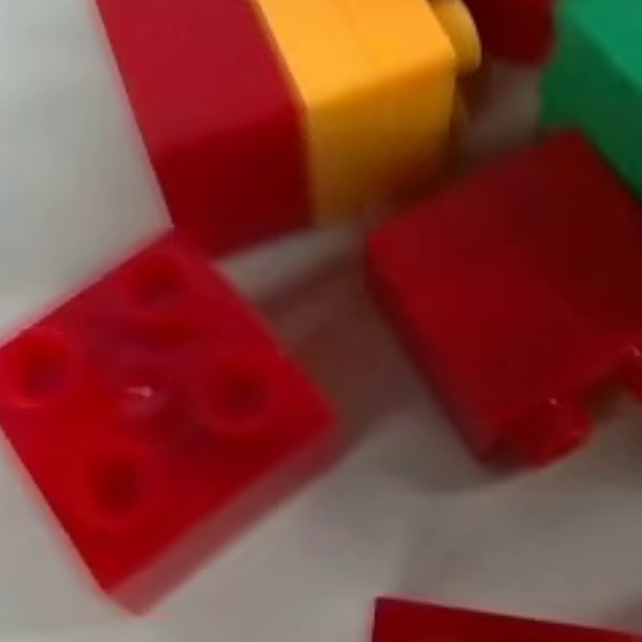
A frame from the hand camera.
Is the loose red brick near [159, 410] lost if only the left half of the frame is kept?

no

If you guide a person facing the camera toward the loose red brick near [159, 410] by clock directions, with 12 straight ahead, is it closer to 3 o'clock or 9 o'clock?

3 o'clock

